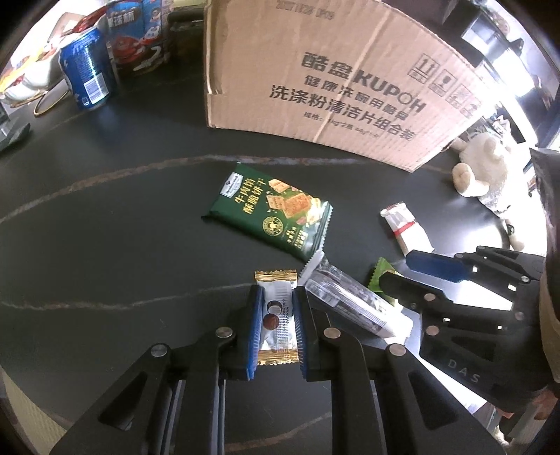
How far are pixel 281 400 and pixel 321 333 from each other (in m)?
0.089

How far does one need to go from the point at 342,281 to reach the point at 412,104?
0.494 ft

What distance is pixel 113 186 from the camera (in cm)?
14.3

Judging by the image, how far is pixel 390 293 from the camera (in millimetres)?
133

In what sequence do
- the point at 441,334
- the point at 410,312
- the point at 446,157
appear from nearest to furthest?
1. the point at 441,334
2. the point at 410,312
3. the point at 446,157

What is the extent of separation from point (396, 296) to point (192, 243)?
14.7 cm

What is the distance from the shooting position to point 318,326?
0.085 meters

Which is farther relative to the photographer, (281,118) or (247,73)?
(281,118)

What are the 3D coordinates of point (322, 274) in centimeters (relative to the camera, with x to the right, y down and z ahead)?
(3.1, 2.5, 14.4)

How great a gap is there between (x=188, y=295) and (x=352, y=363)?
112 millimetres

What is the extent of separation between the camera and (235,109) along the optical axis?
15.3 centimetres

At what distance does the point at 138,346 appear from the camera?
114mm

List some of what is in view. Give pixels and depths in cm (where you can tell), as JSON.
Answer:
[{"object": "large cardboard box", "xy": [333, 81], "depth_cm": 11.9}, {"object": "dark green cracker bag", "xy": [273, 212], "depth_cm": 15.2}, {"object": "blue can", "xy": [88, 79]}, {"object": "black table", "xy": [105, 228], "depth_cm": 13.2}]

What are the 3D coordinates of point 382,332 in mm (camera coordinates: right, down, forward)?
(80, 73, 139)

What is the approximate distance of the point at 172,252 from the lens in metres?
0.140

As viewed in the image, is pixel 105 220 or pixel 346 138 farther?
pixel 346 138

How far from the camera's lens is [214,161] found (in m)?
0.168

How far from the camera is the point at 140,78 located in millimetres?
187
